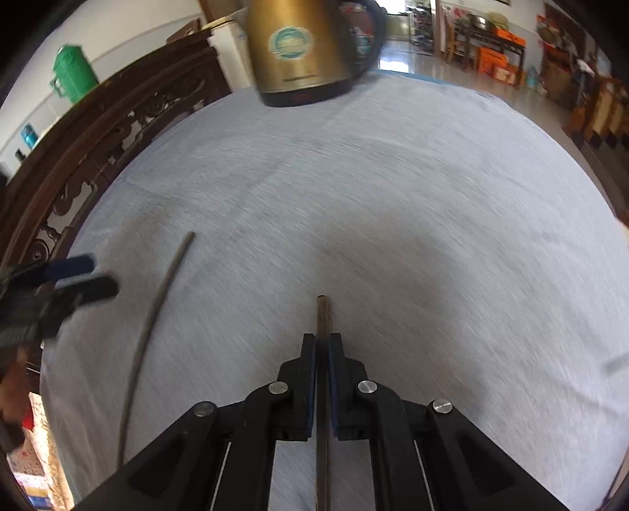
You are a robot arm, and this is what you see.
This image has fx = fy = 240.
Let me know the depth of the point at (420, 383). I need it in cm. 10.6
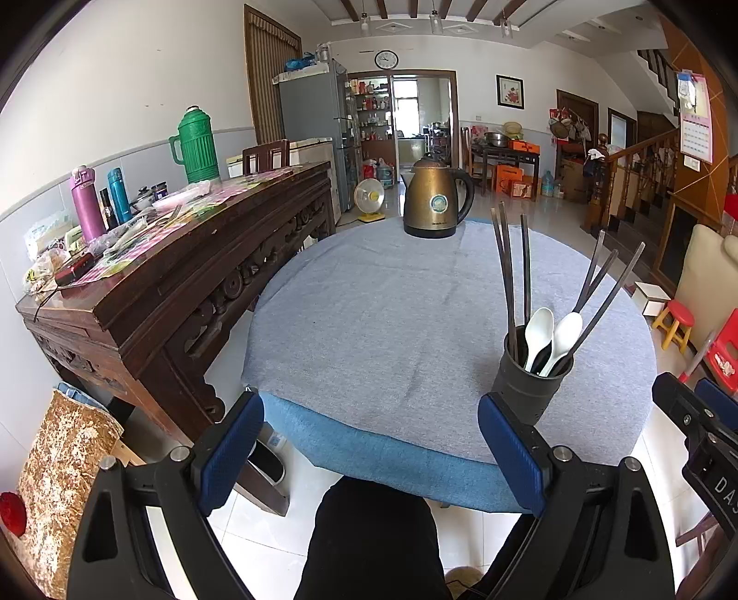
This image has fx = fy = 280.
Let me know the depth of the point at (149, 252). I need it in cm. 30.9
